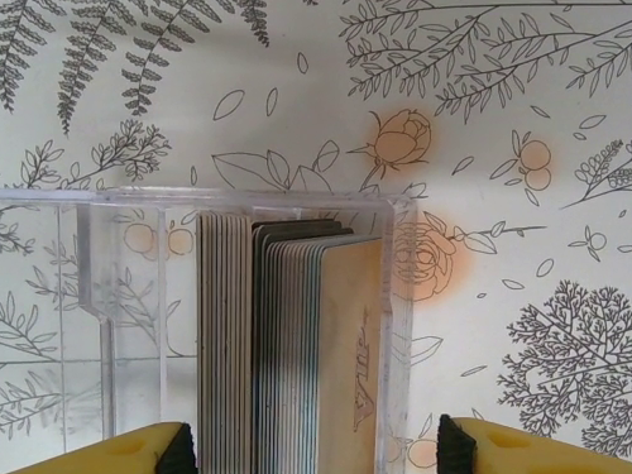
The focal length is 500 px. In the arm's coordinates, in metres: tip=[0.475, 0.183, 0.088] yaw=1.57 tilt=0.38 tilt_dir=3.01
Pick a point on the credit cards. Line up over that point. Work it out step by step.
Credit cards: pixel (283, 370)
Going straight down, the gripper lands at: (316, 437)
Offset right in the picture ≈ -0.006 m
Offset up in the picture ≈ 0.013 m
Picture right, in the arm's axes = (cos(yaw), sin(yaw)) = (cos(1.57), sin(1.57)) = (0.001, 1.000)
Picture up, in the arm's axes = (-sin(yaw), cos(yaw)) = (-1.000, 0.001)
Move = offset right * picture right + offset up * picture up = -0.006 * (0.001, 1.000) + 0.013 * (-1.000, 0.001) = (-0.013, -0.006) m
New position = tip + move = (0.475, 0.183) + (-0.013, -0.006) = (0.462, 0.177) m
Distance to move = sqrt((-0.013)^2 + (-0.006)^2) = 0.014 m
Lined up before the move (within 0.02 m)? 0.014 < 0.02, so yes
